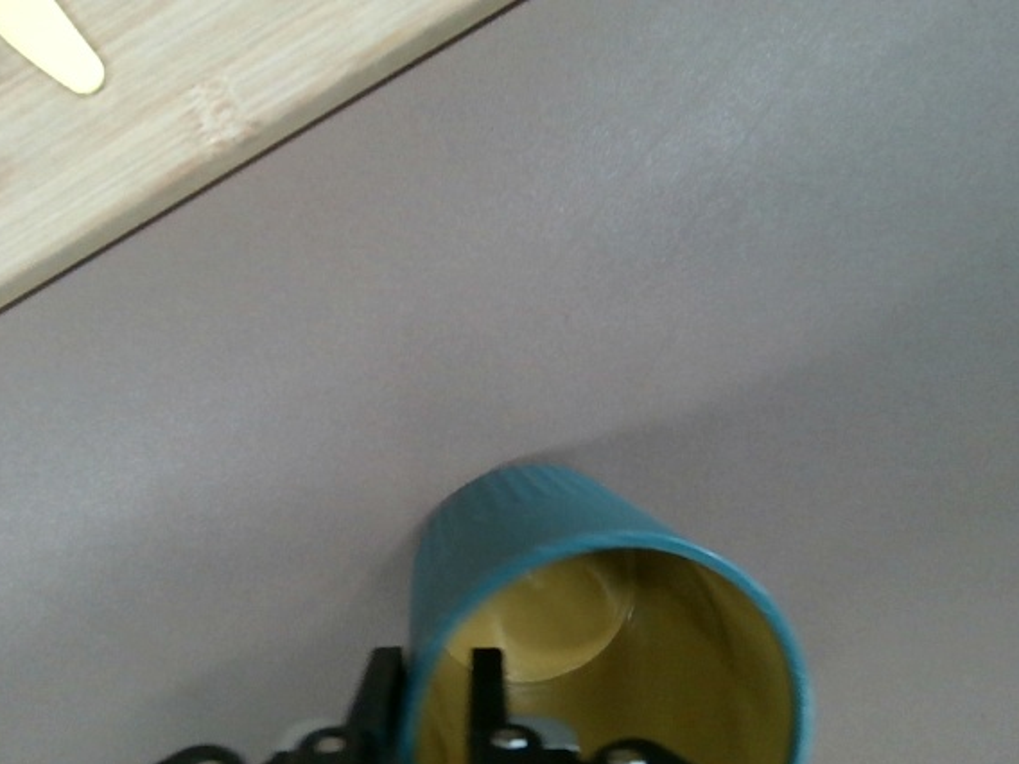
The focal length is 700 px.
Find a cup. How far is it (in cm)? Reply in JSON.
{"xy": [628, 632], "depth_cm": 22.1}
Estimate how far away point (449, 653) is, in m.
0.220
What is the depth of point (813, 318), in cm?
21.7
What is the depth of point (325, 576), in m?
0.227
